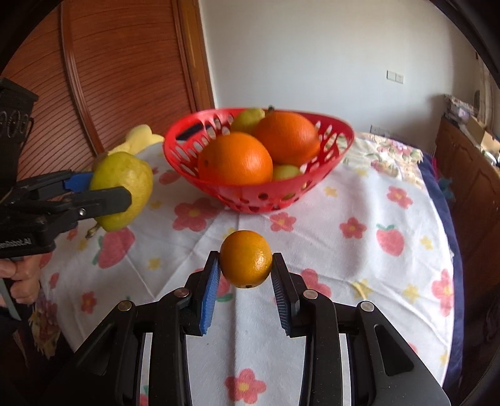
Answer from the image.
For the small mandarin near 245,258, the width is 3.1 cm.
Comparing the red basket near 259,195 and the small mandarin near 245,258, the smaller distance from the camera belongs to the small mandarin.
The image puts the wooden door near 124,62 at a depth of 58.2 cm.
